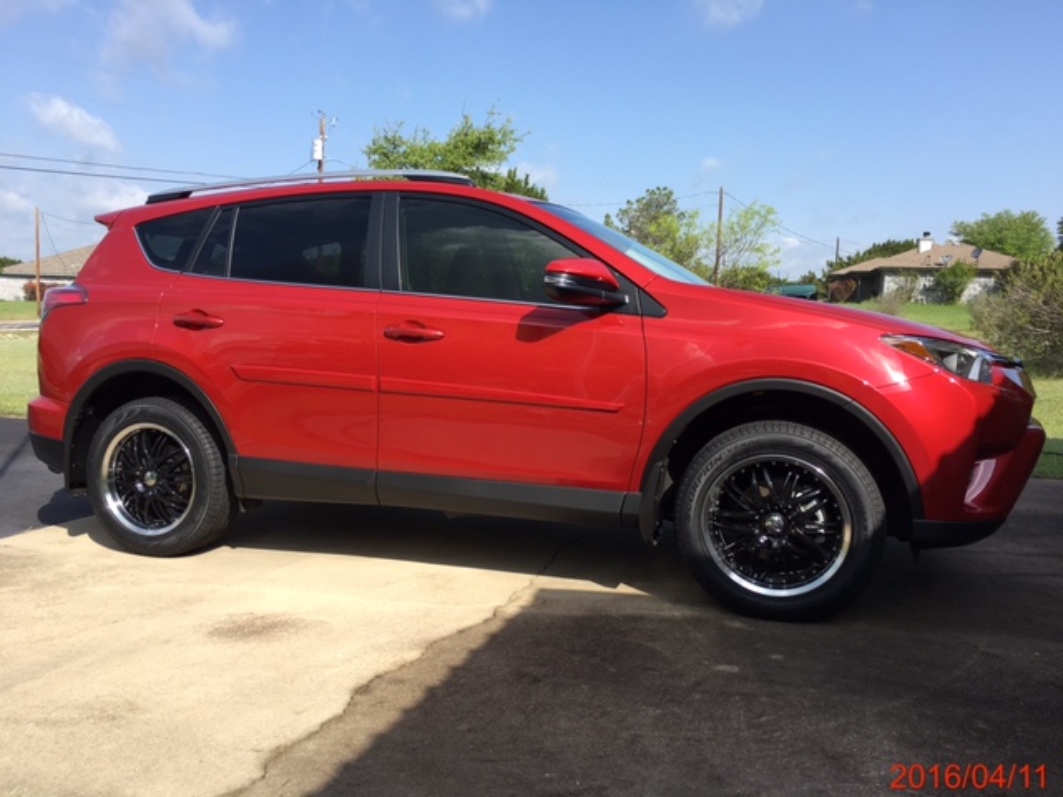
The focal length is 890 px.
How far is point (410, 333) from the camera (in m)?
3.423
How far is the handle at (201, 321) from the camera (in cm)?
374.6
